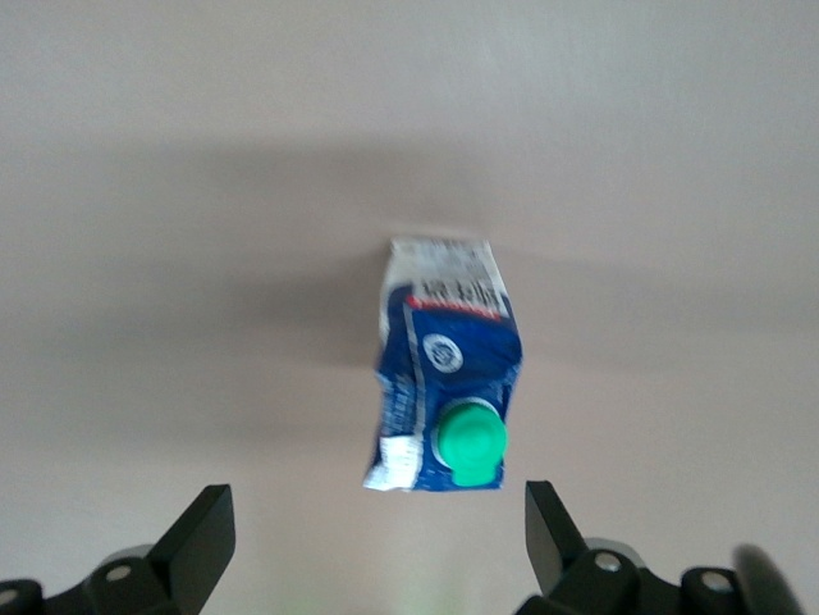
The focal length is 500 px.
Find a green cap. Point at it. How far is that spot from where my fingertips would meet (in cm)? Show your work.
Where the fingertips would meet: at (380, 490), depth ≈ 16.4 cm
Green cap: at (470, 442), depth ≈ 21.7 cm
Ahead = object depth − fingertip depth = 21.7 − 16.4 = 5.3 cm
Right of the fingertips ≈ 3.6 cm
Down from the fingertips ≈ -0.2 cm
Distance = √(ahead² + right² + down²) = √(5.3² + 3.6² + (-0.2)²) = 6.4 cm
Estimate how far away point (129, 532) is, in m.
0.507
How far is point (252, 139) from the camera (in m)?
0.359
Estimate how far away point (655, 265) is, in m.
0.388
